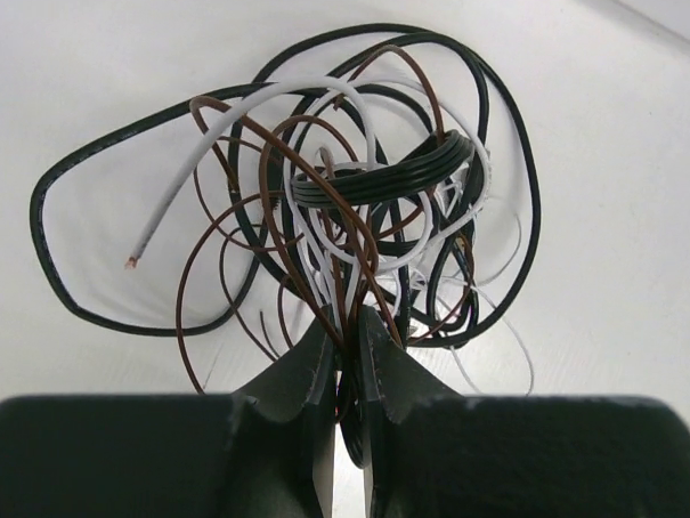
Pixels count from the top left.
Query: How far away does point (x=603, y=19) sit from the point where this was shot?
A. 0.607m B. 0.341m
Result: B. 0.341m
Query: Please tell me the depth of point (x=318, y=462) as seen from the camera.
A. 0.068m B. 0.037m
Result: A. 0.068m
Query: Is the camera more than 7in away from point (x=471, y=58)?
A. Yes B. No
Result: A. Yes
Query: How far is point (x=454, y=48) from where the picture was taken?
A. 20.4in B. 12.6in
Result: B. 12.6in
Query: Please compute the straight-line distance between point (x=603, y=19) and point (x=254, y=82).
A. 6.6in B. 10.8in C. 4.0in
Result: B. 10.8in
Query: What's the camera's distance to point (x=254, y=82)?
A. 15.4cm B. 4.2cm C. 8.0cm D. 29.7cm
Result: D. 29.7cm
